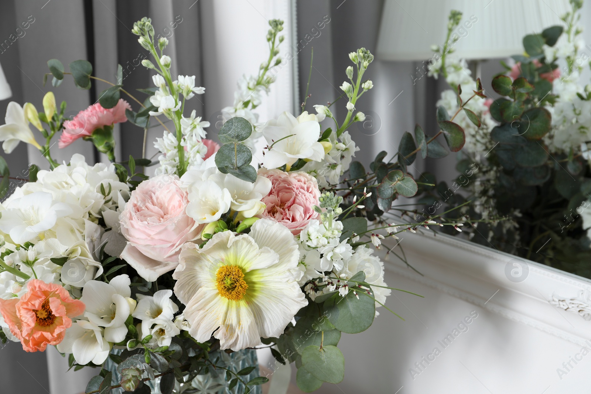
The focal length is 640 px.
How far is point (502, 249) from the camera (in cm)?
62.3
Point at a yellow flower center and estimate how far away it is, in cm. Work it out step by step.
Position in the image: (231, 282)
Edges: (224, 265), (239, 300)
Apparent size = √((239 − 224)² + (300 − 265)²) = 38 px
Actual size ≈ 2.8 cm
Distance from the camera = focal length × actual size / apparent size = 640 × 2.8 / 38 = 47.2 cm
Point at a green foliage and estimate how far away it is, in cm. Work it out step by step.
Position in the image: (236, 161)
Edges: (220, 147), (256, 179)
Apparent size = √((256 − 220)² + (179 − 147)²) = 48 px
Actual size ≈ 3.6 cm
Distance from the camera = focal length × actual size / apparent size = 640 × 3.6 / 48 = 48.0 cm
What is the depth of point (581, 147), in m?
0.561
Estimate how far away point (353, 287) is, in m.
0.494
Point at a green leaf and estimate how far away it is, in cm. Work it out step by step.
Position in the image: (351, 312)
Edges: (325, 310), (375, 314)
Apparent size = √((375 − 325)² + (314 − 310)²) = 50 px
Actual size ≈ 3.9 cm
Distance from the camera = focal length × actual size / apparent size = 640 × 3.9 / 50 = 49.9 cm
